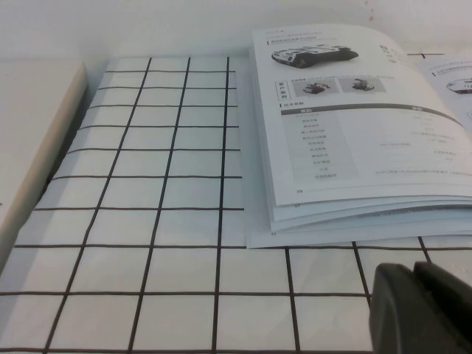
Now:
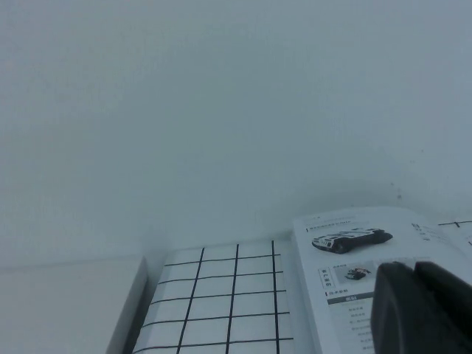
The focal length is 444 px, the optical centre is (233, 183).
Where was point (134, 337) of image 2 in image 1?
[71, 143]
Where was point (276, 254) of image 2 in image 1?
[230, 71]
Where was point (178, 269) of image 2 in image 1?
[121, 77]
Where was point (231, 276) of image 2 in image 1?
[180, 88]
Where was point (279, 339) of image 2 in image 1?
[226, 150]
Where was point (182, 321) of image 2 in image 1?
[123, 127]
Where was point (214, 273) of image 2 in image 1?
[161, 84]
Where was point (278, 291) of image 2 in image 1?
[229, 106]
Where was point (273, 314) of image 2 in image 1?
[221, 127]
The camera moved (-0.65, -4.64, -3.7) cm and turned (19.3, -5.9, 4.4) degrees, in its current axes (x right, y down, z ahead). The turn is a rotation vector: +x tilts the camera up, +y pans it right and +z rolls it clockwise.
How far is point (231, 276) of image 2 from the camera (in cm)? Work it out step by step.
Same point in image 1: (180, 88)
Lens distortion: small
Corrected for the turn = (180, 88) rotated by (-19.3, 5.9, -4.4) degrees = (225, 242)
Disparity in y = 242 - 276 = -34 px
Pixels from centre = 242 - 183 = 59 px
Depth = (focal length × move down - pixels from centre × move ahead) / disparity = (444 × (-4.64) - 59 × (-3.7)) / (-34) = (-2060.16 - (-218.3)) / (-34) = -1841.86 / (-34) = 54.2 cm
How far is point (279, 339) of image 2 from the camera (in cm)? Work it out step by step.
Same point in image 1: (226, 150)
Lens distortion: small
Corrected for the turn = (226, 150) rotated by (-19.3, 5.9, -4.4) degrees = (276, 301)
Disparity in y = 301 - 339 = -38 px
Pixels from centre = 301 - 183 = 118 px
Depth = (focal length × move down - pixels from centre × move ahead) / disparity = (444 × (-4.64) - 118 × (-3.7)) / (-38) = (-2060.16 - (-436.6)) / (-38) = -1623.56 / (-38) = 42.7 cm
